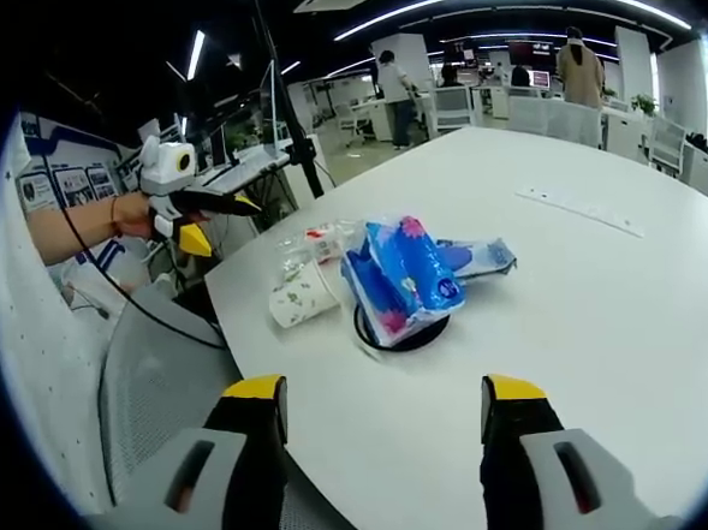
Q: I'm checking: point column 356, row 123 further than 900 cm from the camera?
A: no
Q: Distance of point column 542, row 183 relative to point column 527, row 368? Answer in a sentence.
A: The straight-line distance between point column 527, row 368 and point column 542, row 183 is 46.2 cm.
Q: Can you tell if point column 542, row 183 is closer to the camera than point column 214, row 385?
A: no
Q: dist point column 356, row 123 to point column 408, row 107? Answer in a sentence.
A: In the real scene, point column 356, row 123 and point column 408, row 107 are separated by 129.4 cm, point to point.
